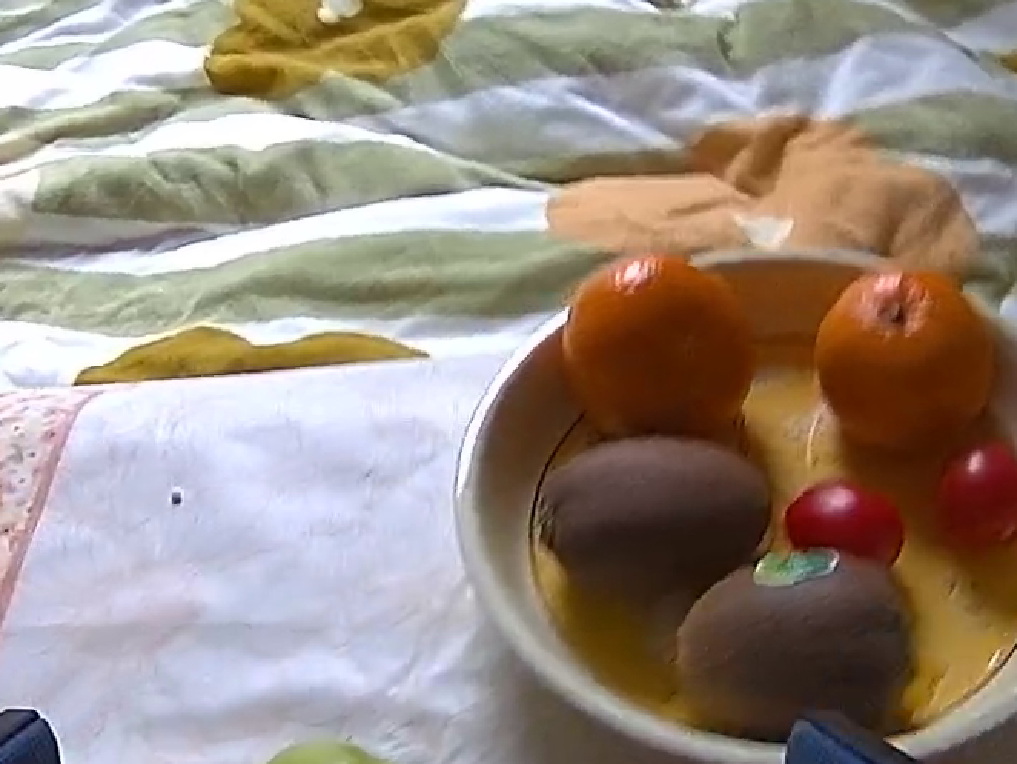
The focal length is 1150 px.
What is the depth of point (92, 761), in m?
0.34
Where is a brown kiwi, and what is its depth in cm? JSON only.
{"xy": [795, 632], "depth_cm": 27.1}
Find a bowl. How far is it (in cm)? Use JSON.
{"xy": [521, 425], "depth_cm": 36.9}
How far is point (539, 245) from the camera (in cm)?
73.1
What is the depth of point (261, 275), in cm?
79.1
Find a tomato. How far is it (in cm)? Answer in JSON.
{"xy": [854, 521], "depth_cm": 30.5}
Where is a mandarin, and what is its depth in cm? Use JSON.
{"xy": [658, 348], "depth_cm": 34.3}
